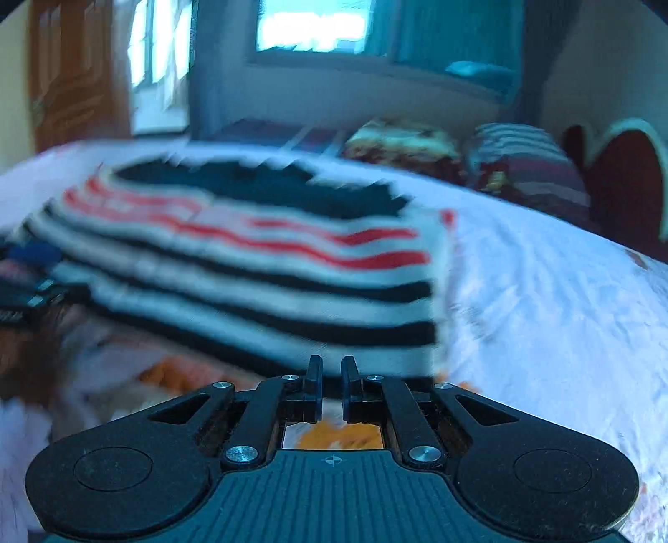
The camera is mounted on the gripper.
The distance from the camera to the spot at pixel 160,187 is 0.30 meters.
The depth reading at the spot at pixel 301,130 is 1.55 meters.
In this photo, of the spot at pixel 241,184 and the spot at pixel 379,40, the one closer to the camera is the spot at pixel 241,184.
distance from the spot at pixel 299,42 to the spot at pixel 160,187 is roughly 1.82 meters
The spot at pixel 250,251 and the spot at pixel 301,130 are 1.58 meters apart.
